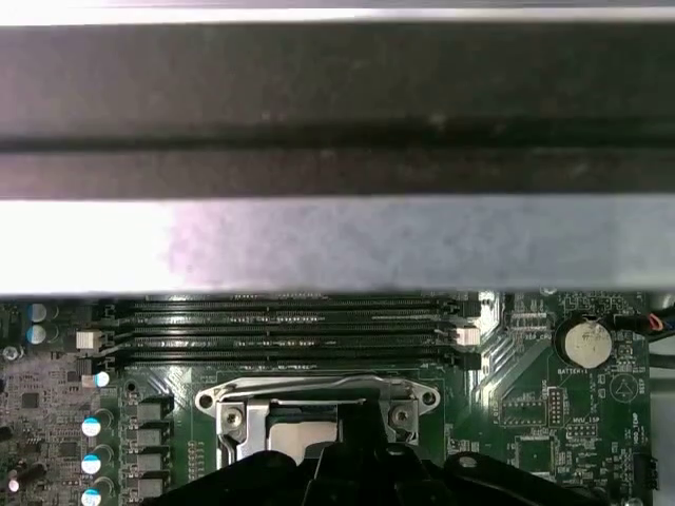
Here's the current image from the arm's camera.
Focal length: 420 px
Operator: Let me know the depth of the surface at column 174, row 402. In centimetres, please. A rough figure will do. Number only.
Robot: 18
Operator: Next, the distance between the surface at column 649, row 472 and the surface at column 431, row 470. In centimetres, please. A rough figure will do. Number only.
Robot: 13
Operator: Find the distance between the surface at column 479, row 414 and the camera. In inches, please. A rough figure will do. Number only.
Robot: 7
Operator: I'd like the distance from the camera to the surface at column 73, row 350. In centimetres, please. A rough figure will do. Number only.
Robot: 18
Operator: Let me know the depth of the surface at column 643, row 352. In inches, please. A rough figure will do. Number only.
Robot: 7
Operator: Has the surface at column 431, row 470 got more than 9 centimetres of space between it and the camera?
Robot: Yes
